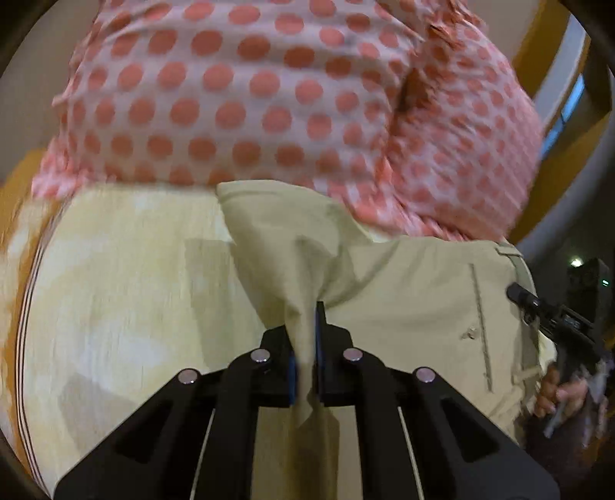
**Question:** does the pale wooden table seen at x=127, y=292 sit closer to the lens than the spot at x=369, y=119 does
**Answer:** yes

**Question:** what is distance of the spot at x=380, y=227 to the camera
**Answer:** 28.6 centimetres

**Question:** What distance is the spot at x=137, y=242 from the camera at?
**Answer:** 16.8 centimetres

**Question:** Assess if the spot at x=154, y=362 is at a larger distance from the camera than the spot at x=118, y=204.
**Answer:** no

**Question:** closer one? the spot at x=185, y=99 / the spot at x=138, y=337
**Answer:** the spot at x=138, y=337

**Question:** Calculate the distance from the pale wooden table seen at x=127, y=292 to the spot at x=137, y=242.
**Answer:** 5.0 centimetres

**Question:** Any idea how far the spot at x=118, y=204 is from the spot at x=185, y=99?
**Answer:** 12.5 centimetres

